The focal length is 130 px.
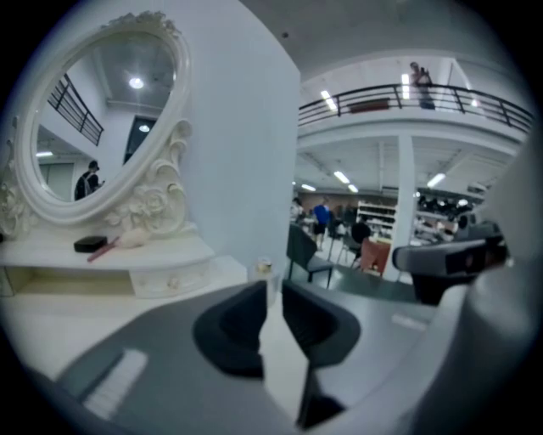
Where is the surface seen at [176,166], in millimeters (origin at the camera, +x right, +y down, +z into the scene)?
(-252, -137, 280)

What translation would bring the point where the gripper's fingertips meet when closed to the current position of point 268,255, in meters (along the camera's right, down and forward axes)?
(-0.026, 0.145, 0.545)

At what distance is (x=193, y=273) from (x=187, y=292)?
0.046 metres

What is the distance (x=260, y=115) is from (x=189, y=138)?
341 millimetres

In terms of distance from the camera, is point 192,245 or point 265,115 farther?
point 265,115

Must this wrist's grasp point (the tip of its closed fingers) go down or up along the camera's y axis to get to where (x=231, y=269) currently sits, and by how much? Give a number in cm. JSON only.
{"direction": "down", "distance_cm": 10.9}

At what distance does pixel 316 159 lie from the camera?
11.545ft

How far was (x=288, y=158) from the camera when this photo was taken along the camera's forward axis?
67.0 cm

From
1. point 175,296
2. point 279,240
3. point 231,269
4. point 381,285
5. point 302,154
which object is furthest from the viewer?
point 302,154

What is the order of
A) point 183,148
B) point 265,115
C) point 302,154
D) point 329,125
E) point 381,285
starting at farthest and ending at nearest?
point 302,154 → point 329,125 → point 381,285 → point 265,115 → point 183,148

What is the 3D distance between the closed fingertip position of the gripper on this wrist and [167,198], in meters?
0.336

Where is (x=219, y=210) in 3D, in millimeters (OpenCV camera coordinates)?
(-189, -26, 440)

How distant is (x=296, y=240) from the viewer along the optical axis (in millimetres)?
1106

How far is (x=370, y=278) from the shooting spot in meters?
1.712

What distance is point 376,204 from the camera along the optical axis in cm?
438.7

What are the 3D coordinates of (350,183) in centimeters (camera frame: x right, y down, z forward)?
(299.4, -128.1, 433.6)

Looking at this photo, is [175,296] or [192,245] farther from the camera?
[192,245]

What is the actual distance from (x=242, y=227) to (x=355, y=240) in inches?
101.24

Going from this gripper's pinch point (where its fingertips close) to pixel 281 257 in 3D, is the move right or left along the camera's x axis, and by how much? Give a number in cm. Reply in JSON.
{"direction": "right", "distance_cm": 4.7}

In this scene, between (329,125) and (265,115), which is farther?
(329,125)

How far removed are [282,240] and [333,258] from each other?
8.629 feet

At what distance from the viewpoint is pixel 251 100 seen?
1.457 ft

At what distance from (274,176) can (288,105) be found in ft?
1.517

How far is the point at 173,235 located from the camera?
29.2 cm

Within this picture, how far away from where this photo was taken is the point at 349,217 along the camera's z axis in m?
3.698

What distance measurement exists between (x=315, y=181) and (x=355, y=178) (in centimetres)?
151.0

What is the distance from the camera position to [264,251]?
62.9cm
